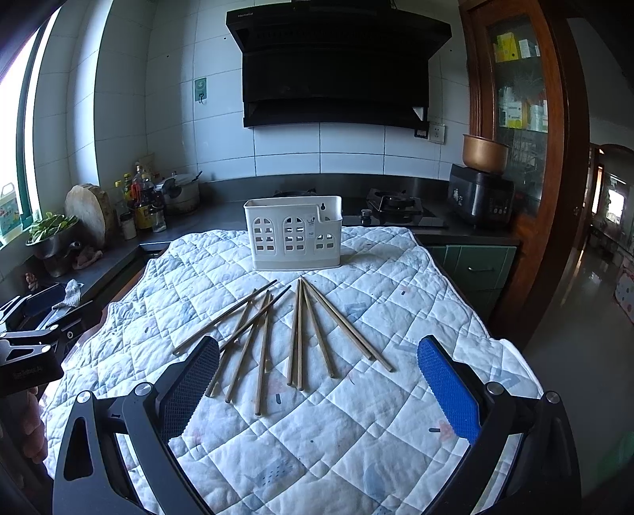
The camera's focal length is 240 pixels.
(1) Of the surface at (429, 162) and the surface at (475, 183), which is a longer way from the camera?
Solution: The surface at (429, 162).
(2) Okay, how far behind the surface at (282, 241) does the surface at (186, 120) sit?
Solution: 50 centimeters.
(3) Check the photo: how much farther is the surface at (118, 334) than the surface at (404, 377)?
Solution: 5 centimeters.
(4) Quick check: how far is the surface at (429, 162) from the surface at (282, 241)?
Solution: 107 centimeters.
(5) is the surface at (350, 132) closer than 70 centimeters to the camera
Solution: No.
(6) What's the straight distance from the surface at (350, 132) over to the surface at (475, 183)?
Solution: 64 centimeters.
